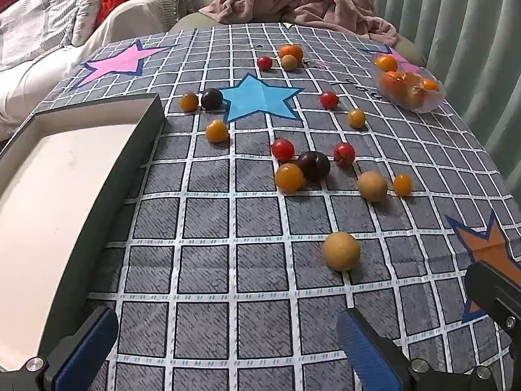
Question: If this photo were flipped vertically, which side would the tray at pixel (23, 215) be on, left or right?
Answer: left

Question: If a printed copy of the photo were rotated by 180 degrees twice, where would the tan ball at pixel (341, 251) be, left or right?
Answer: right

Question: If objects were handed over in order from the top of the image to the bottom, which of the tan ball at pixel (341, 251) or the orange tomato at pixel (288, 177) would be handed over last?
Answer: the tan ball

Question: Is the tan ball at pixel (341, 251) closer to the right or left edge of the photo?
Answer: right

